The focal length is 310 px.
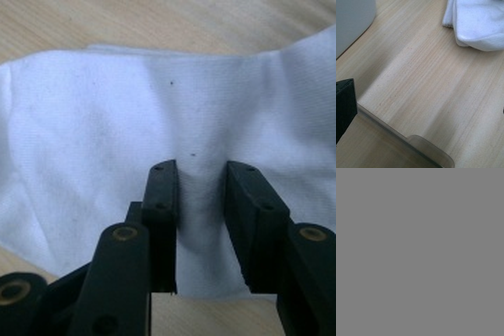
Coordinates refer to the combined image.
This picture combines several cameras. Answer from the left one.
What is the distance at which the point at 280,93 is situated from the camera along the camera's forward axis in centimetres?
9.5

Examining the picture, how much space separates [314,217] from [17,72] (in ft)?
0.390

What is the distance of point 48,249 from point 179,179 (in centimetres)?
6.3

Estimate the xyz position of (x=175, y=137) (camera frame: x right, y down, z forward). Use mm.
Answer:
(3, -10, 100)

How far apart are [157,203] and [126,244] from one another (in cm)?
1.4

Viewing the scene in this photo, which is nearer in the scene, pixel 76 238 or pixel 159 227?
pixel 159 227

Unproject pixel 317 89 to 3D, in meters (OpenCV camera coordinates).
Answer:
(0.053, -0.028, 0.106)

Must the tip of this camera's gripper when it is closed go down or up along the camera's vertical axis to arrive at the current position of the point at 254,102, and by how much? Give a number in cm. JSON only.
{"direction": "up", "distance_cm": 2.7}

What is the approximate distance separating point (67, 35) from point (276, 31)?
88 mm

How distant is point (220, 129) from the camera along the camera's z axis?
9.6 cm

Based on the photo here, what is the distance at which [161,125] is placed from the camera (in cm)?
10.2

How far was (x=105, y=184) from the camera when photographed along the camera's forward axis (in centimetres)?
11.3

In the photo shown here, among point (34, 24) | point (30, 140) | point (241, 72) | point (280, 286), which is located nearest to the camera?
point (280, 286)

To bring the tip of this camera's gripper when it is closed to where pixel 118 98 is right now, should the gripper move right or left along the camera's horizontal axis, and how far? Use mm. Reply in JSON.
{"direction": "left", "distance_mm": 29}

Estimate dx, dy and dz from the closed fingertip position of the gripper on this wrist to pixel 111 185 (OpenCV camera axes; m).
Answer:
(-0.033, 0.000, 0.000)

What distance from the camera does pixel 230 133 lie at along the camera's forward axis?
0.097 m

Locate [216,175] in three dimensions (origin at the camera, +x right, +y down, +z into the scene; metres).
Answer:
(0.016, 0.003, 0.099)

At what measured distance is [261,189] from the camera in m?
0.080

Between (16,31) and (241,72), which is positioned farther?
(16,31)

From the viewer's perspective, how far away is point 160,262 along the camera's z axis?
74 millimetres

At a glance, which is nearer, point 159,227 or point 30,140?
point 159,227

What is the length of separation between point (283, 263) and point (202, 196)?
0.116ft

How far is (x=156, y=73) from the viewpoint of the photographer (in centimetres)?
10.1

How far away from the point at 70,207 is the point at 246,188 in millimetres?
69

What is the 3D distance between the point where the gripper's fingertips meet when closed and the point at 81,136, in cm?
4.7

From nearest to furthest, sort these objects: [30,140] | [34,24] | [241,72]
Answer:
[241,72] < [30,140] < [34,24]

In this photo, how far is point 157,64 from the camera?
100mm
